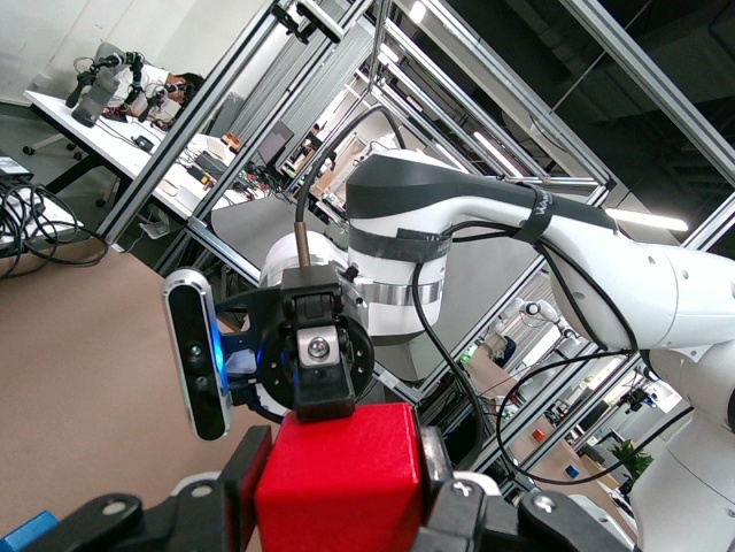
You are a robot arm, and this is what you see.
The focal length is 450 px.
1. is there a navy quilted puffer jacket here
No.
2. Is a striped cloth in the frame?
No.
